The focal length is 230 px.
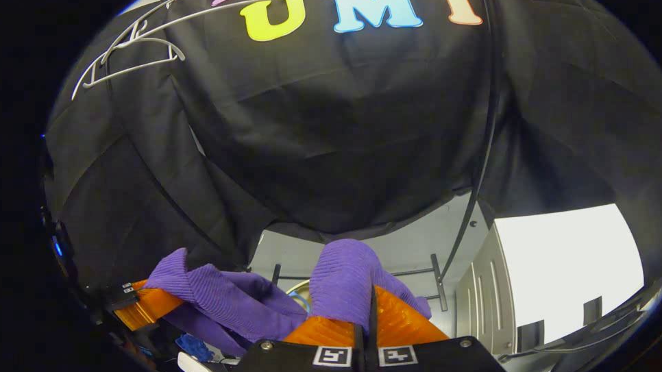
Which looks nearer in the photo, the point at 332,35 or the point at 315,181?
the point at 332,35

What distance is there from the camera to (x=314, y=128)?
2.798ft

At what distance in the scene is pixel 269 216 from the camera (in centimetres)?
129.4

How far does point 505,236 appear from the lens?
0.356 m

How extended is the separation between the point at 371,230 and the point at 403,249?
22.2cm

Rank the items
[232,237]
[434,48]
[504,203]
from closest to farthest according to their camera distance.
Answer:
[434,48], [504,203], [232,237]

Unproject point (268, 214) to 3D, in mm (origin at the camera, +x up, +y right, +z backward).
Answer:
(-189, -379, -1286)

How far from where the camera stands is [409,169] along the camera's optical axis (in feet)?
3.219

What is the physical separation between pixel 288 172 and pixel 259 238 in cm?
61.1

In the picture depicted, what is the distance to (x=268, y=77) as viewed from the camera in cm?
74.0

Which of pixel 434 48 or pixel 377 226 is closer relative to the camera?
pixel 434 48

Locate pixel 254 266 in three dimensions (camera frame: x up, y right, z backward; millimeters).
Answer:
(-552, -486, -1212)

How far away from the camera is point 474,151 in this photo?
939 mm

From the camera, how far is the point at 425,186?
1047 millimetres

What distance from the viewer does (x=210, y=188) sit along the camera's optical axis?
1.047m

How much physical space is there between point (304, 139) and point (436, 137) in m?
0.581

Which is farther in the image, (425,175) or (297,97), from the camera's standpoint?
(425,175)

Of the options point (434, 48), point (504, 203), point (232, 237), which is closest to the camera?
point (434, 48)

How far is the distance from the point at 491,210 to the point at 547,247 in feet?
2.552

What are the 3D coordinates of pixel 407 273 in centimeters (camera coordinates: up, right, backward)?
(-46.0, 33.8, -88.9)

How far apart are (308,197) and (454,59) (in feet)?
3.252

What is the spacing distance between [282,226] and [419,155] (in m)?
0.938

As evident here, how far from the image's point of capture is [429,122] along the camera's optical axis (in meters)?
0.837
